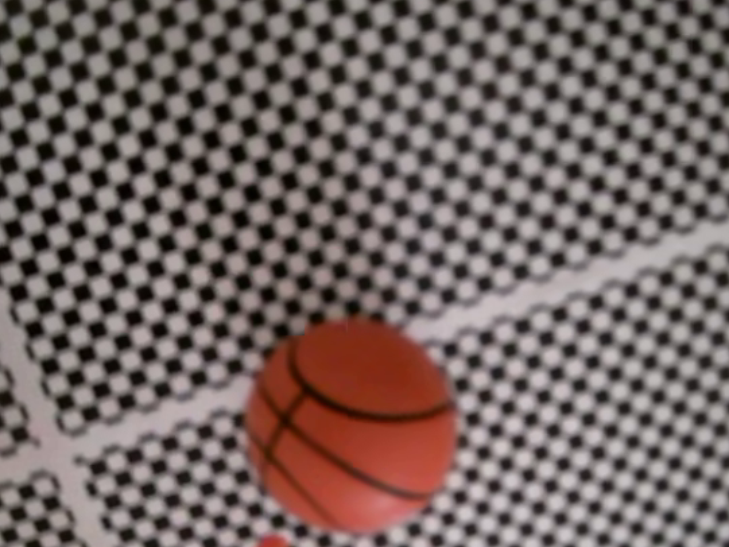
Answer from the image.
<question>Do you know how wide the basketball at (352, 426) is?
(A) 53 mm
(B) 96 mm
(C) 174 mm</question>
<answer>(A)</answer>
